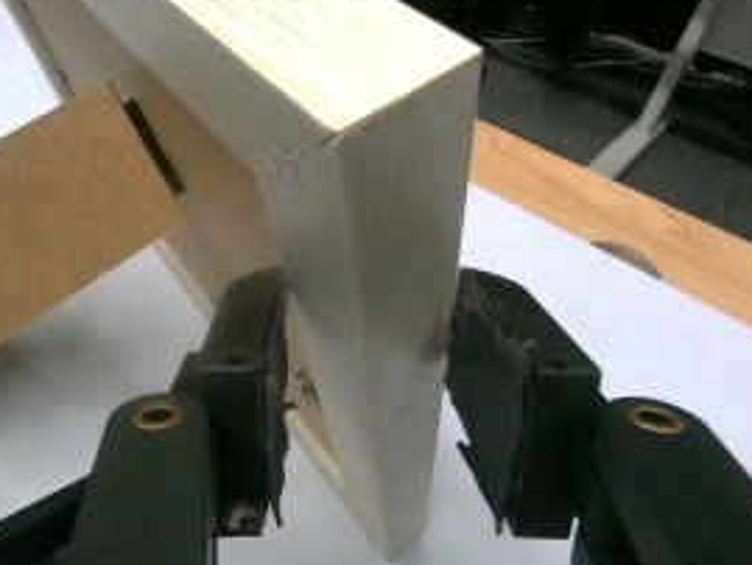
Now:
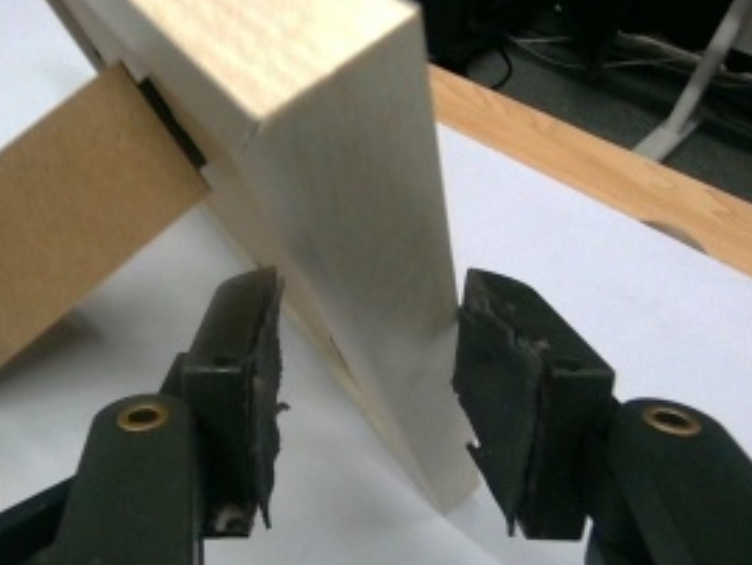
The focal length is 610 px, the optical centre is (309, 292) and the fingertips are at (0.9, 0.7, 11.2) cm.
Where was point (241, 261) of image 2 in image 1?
[189, 291]
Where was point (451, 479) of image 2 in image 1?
[404, 520]
